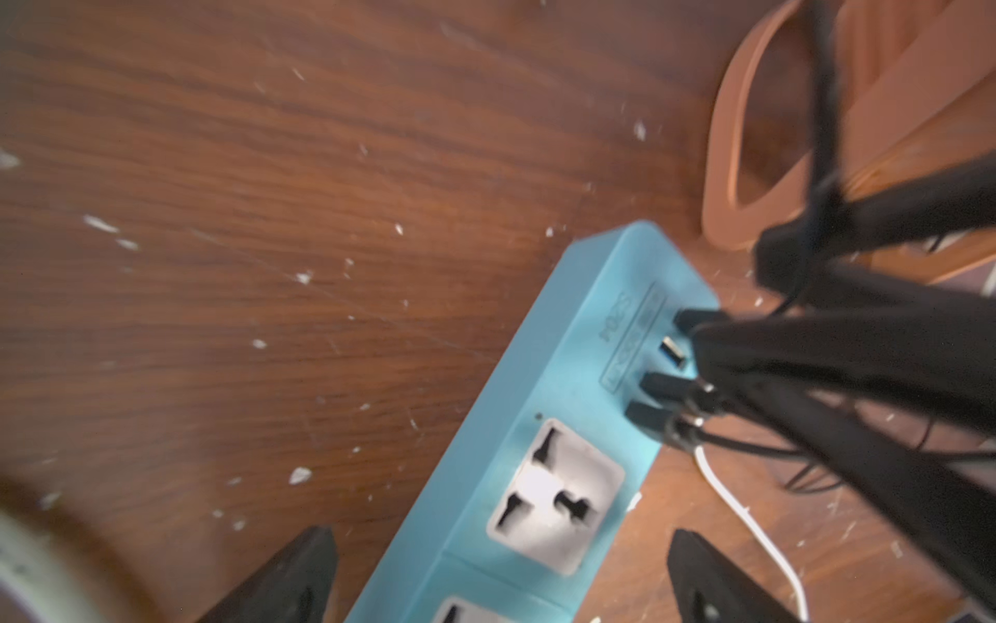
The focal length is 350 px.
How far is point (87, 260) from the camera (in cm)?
8.7
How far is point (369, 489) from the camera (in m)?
0.112
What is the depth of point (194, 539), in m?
0.094
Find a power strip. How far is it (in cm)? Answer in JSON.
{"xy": [496, 552], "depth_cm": 9.4}
